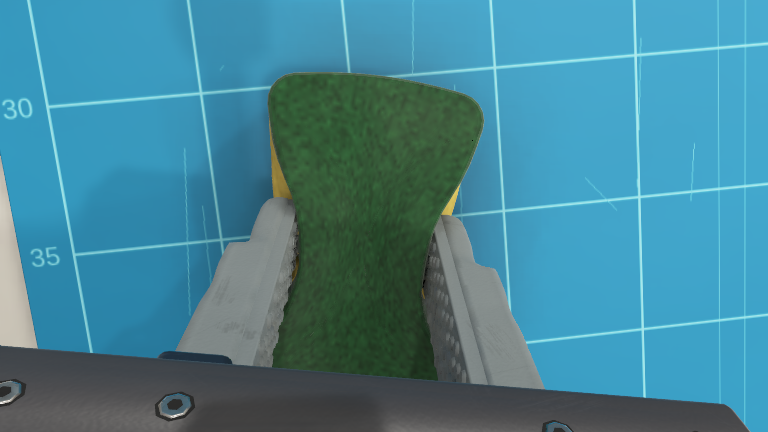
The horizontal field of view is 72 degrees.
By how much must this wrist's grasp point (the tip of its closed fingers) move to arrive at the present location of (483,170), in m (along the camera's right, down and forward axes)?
(0.042, -0.022, 0.022)

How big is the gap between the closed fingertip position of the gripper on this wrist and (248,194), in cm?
4.6

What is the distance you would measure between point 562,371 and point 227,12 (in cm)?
17.4

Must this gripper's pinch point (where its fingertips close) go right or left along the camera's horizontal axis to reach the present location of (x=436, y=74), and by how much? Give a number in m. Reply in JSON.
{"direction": "right", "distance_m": 0.025}

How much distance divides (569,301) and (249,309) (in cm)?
13.1

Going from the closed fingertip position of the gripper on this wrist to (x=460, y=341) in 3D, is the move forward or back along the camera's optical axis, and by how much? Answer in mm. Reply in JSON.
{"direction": "back", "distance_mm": 56}

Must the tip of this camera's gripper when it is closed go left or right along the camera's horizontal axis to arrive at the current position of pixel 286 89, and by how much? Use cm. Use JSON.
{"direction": "left", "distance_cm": 2.0}

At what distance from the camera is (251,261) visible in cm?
12.2

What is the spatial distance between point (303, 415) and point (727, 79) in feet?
0.634

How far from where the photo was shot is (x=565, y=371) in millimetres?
198

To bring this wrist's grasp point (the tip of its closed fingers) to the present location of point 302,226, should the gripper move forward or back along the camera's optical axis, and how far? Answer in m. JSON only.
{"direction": "back", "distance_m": 0.019}

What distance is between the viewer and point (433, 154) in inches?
5.82

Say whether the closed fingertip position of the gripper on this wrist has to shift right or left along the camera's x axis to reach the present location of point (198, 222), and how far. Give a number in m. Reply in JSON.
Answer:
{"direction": "left", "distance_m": 0.057}

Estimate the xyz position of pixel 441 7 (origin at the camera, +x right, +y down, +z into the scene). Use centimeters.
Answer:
(1.9, -7.0, 17.8)

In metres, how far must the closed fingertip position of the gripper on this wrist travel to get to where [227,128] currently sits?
0.060

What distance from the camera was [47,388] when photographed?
67 mm

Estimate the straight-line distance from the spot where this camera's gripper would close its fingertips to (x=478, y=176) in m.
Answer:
0.050

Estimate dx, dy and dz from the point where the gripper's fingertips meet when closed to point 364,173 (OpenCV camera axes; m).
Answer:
(0.001, -0.018, -0.014)

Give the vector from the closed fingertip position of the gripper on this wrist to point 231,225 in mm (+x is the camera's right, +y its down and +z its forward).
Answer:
(-46, -3, 19)

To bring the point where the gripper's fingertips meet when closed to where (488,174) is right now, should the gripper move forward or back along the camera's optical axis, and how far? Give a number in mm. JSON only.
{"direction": "forward", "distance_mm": 23}
